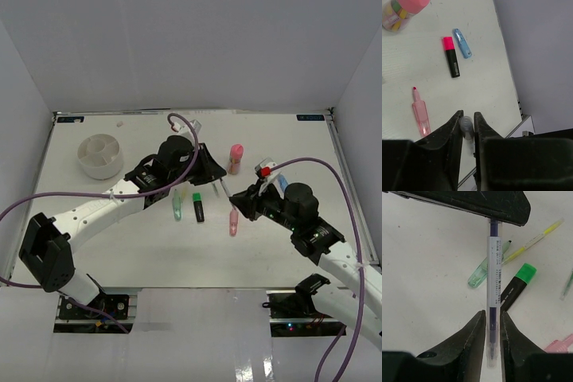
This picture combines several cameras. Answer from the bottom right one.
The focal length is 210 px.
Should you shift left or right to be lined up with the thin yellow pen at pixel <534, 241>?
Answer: That's right.
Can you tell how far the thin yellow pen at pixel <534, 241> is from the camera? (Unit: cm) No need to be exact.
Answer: Approximately 40 cm.
